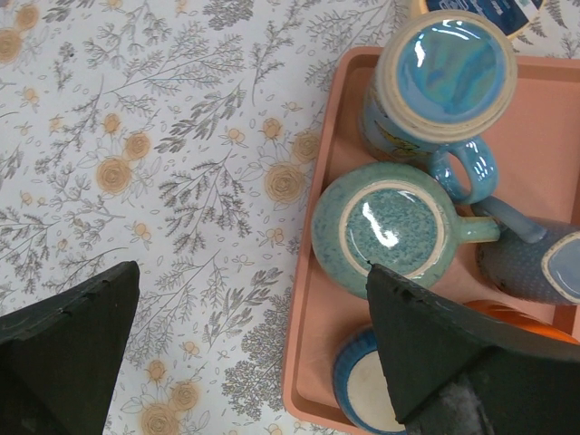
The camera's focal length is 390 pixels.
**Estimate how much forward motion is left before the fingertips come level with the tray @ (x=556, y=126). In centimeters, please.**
19.4

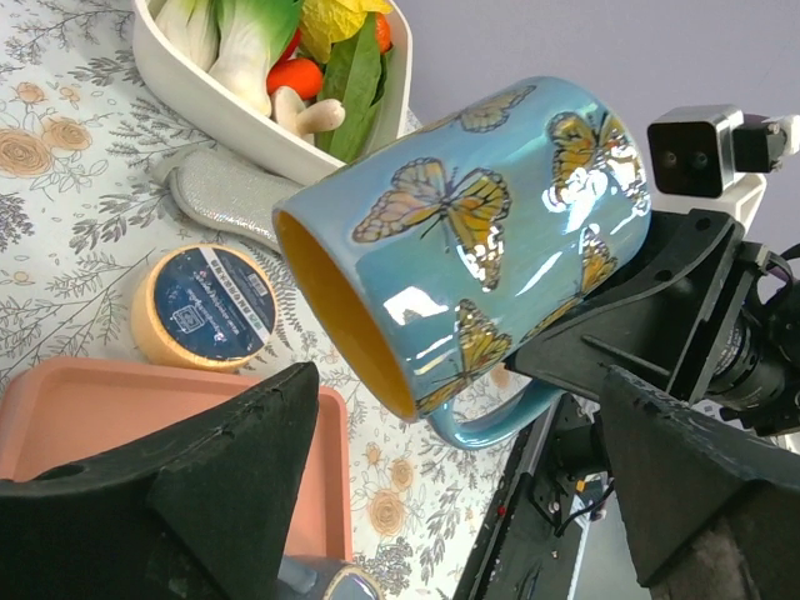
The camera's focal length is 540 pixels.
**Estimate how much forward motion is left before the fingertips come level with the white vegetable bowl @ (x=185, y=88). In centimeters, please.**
35.3

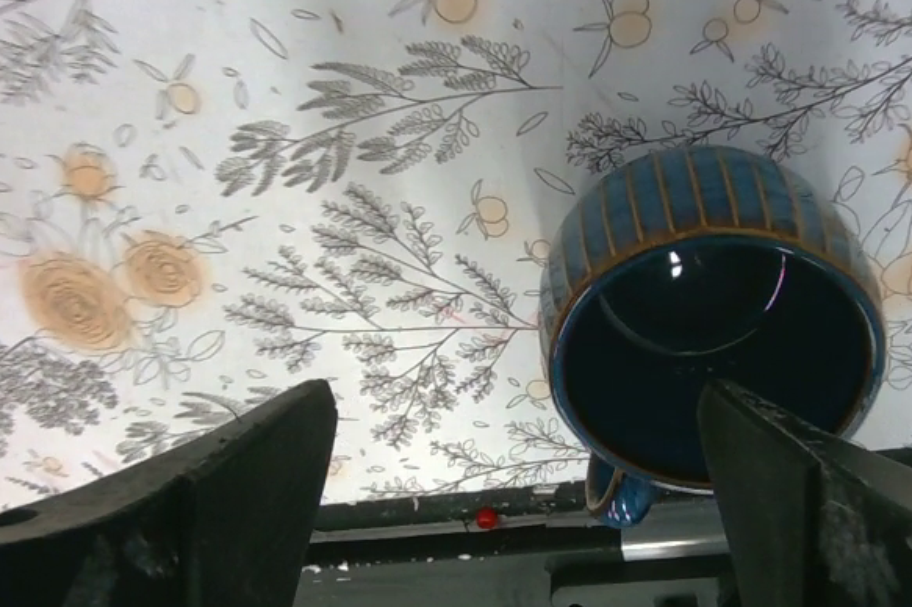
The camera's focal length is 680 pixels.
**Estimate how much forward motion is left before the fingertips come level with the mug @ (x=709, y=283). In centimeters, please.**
5.9

